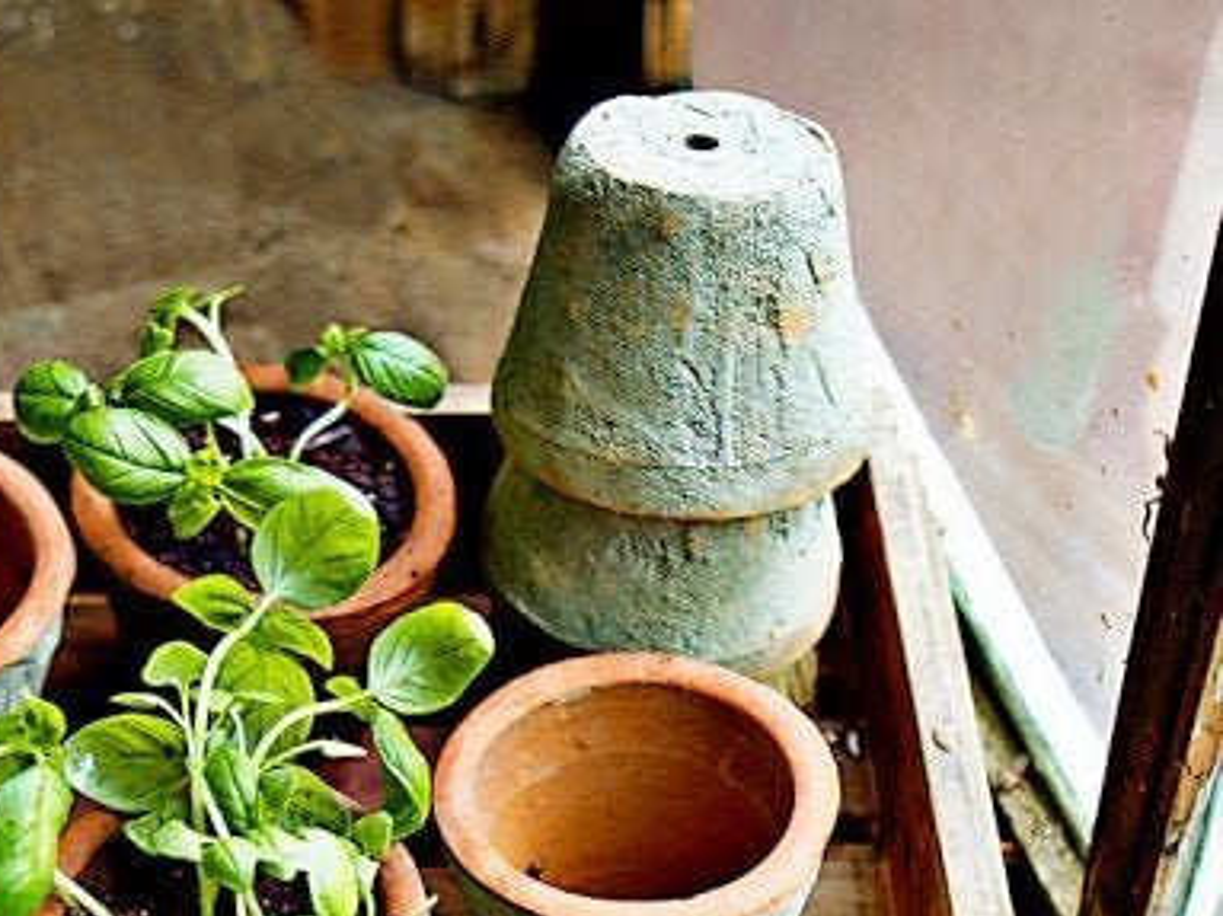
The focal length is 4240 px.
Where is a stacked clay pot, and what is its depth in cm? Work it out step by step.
Location: (681, 390)
Edges: (662, 646), (707, 97)
Size in the image = √((707 - 662)² + (646 - 97)²) = 551 px
True size ≈ 13.8 cm
Depth = focal length × true size / size in the image = 4240 × 13.8 / 551 = 106.2 cm
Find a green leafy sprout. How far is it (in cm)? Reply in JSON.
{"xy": [215, 821], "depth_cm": 100.9}
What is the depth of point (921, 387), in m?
1.287
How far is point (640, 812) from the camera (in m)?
1.096
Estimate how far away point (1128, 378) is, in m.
1.114
